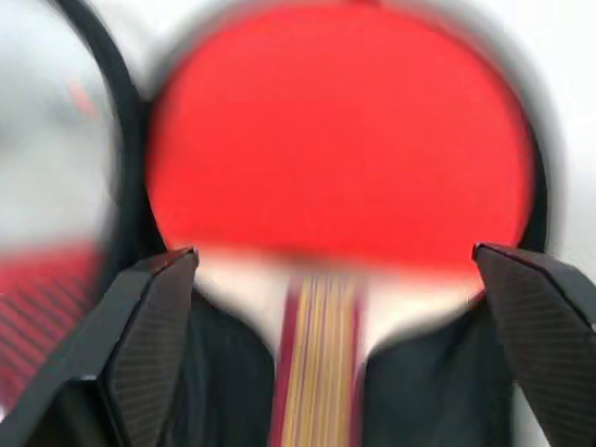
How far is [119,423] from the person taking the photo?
6.5 cm

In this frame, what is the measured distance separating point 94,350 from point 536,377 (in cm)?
8.0

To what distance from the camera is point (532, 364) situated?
85 mm

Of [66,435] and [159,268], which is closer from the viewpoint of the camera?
[66,435]

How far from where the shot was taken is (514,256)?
0.089 meters

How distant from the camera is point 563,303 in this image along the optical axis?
7.3 cm

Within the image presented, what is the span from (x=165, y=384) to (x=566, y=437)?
0.236 ft

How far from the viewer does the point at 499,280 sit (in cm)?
9.6

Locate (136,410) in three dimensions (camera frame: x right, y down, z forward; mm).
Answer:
(-26, 31, 69)

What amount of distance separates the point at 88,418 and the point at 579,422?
0.251 ft

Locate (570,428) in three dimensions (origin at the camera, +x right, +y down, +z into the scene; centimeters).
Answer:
(4.6, 3.4, 7.2)

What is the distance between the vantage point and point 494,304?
103 millimetres

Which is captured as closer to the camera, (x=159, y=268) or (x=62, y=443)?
(x=62, y=443)

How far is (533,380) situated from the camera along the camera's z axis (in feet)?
0.276

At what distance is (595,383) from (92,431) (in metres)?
0.077

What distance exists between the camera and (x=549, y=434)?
0.255 feet

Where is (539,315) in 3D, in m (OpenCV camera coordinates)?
(0.046, 0.017, 0.081)

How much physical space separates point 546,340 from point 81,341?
8.1 centimetres

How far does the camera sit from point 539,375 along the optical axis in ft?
0.271
